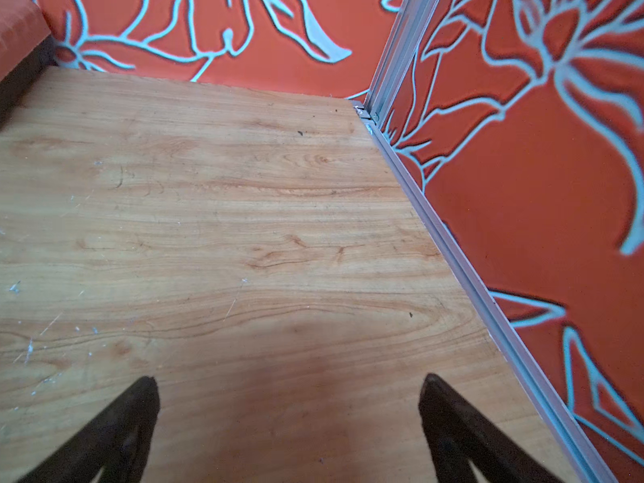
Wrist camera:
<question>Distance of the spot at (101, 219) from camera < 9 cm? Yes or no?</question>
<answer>No.</answer>
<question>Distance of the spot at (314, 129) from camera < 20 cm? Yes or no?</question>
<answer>No.</answer>
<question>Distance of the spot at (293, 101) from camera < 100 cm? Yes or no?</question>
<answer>Yes.</answer>
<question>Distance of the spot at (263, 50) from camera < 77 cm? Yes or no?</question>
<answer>Yes.</answer>
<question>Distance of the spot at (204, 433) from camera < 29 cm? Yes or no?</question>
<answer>Yes.</answer>
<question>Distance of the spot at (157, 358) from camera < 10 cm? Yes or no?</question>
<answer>No.</answer>
